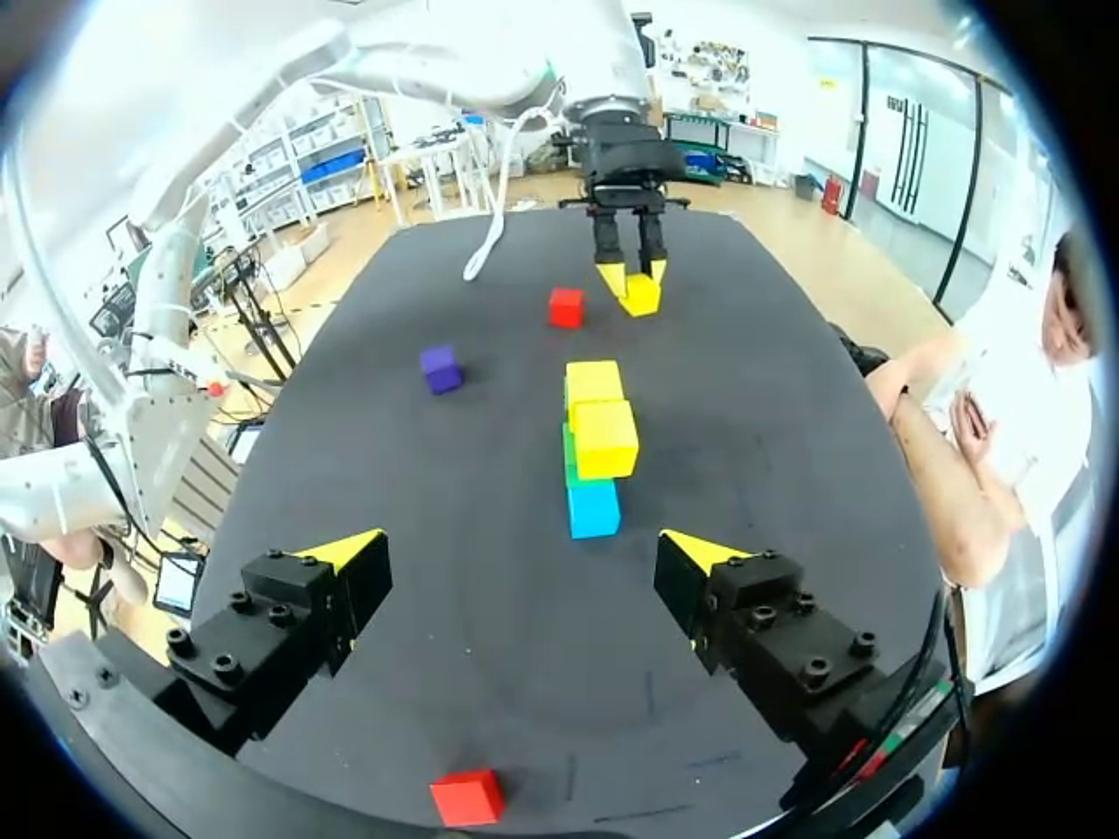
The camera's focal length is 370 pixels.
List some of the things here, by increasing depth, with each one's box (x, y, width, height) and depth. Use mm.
- blue cube: [566, 479, 55, 59], 221 mm
- purple cube: [421, 344, 42, 51], 325 mm
- red cube: [549, 288, 35, 41], 366 mm
- black tripod: [222, 245, 75, 138], 1054 mm
- blue storage bin: [301, 149, 64, 35], 3170 mm

